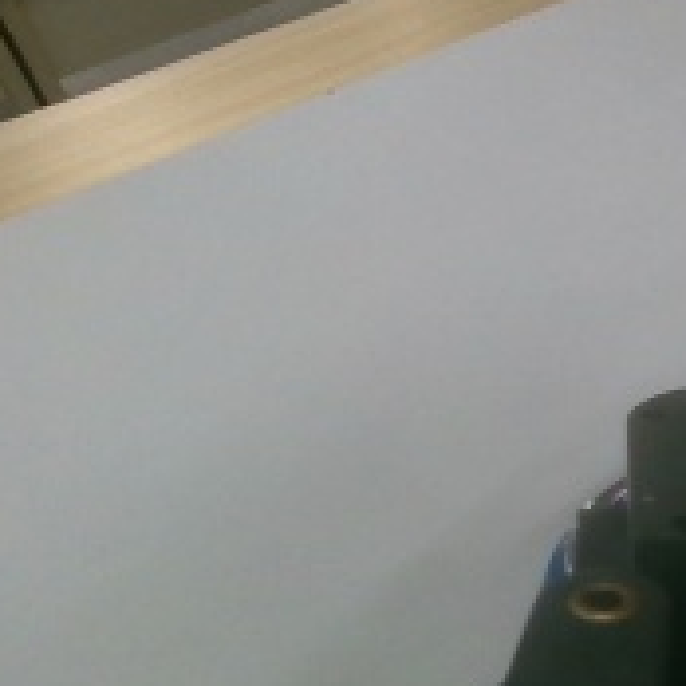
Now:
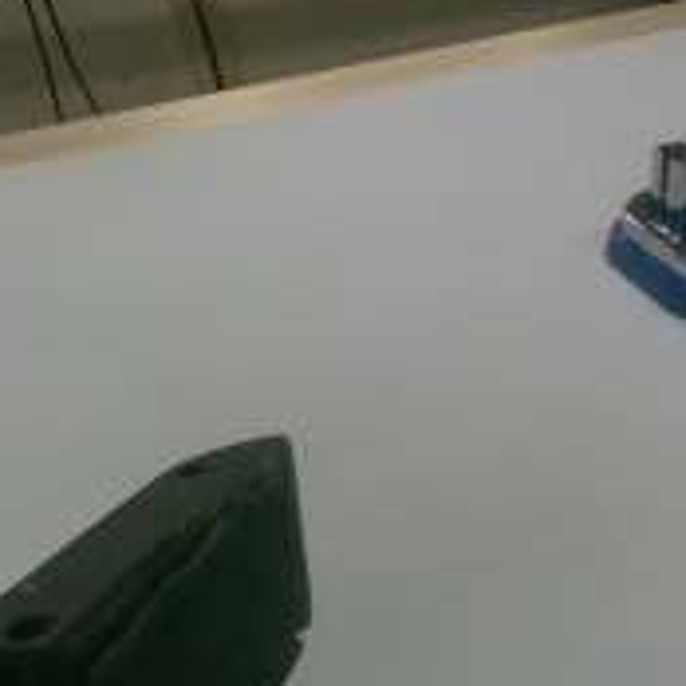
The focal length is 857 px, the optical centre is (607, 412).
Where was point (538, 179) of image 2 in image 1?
[391, 395]
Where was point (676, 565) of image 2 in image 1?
out of view
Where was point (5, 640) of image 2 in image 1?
on the gripper
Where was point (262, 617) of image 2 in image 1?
on the gripper
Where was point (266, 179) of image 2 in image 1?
out of view
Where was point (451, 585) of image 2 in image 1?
out of view
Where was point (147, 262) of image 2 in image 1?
out of view
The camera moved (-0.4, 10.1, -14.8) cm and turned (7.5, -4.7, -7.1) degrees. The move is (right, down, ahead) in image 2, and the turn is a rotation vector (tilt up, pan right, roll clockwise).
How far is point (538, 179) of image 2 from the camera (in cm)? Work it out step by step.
Match in image 1: (391, 395)
Lens distortion: small
With the camera's turn undone = (391, 395) rotated by (-7.5, 4.7, 7.1) degrees = (460, 485)
Disparity in y = 485 - 179 = 306 px
Pixels from centre = 485 - 412 = 73 px
Depth = (focal length × move down - pixels from centre × move ahead) / disparity = (857 × 10.1 - 73 × (-14.8)) / 306 = (8655.7 - (-1080.4)) / 306 = 9736.1 / 306 = 31.8 cm
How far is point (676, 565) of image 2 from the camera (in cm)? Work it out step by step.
Match in image 1: out of view, so can't triangulate
Depth by eye ≈ 18.2 cm
